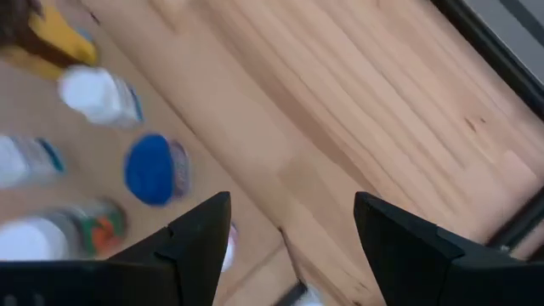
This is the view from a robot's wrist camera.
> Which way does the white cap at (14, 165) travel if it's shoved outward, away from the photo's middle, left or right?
left
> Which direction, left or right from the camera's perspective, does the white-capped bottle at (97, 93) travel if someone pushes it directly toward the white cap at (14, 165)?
left
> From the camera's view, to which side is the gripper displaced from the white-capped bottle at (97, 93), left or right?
right
